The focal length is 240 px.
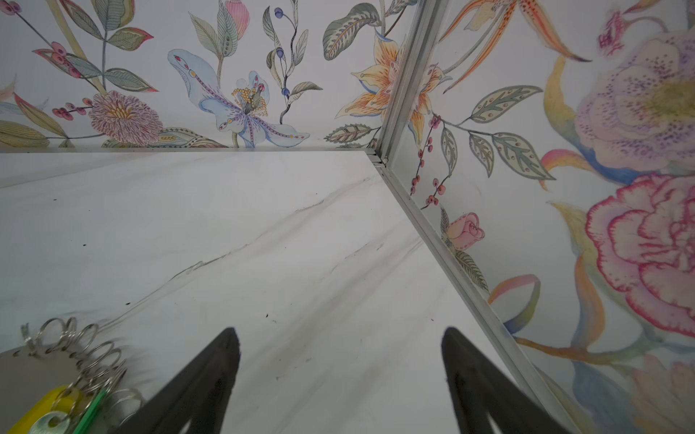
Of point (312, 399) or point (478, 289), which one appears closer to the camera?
point (312, 399)

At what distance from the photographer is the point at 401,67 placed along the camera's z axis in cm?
45.4

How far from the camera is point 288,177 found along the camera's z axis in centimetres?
39.5

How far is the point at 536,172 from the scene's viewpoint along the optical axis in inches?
11.00

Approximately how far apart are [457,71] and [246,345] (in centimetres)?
43.7

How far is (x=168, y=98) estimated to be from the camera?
14.92 inches

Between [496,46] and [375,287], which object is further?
[496,46]

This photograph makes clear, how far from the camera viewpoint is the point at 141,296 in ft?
0.749

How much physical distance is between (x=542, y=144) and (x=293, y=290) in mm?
316

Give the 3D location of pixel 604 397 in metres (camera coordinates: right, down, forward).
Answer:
(0.260, 0.176, 0.237)

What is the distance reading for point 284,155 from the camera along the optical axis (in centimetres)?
43.8

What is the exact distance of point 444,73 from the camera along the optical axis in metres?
0.398

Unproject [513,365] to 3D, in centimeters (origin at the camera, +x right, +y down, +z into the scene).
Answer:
(18.6, 16.1, 25.8)

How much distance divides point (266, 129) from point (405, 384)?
1.378 ft

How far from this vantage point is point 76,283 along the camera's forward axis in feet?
0.742

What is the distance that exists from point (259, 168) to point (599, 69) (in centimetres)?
41.6

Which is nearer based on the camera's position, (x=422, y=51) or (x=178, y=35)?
(x=178, y=35)
